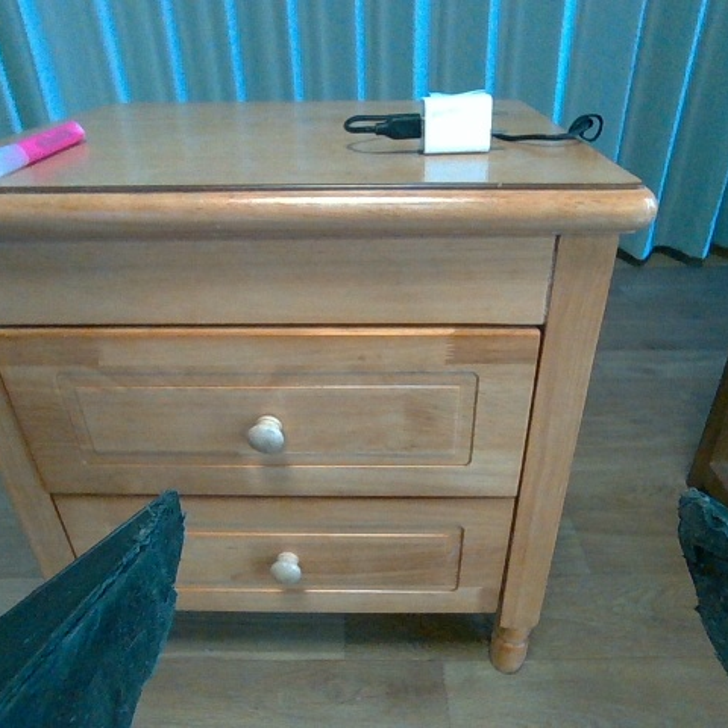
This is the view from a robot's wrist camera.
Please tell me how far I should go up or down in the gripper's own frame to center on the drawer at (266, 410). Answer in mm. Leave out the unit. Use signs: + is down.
173

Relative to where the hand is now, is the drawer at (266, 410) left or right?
left

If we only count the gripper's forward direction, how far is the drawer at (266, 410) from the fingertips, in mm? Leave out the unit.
288

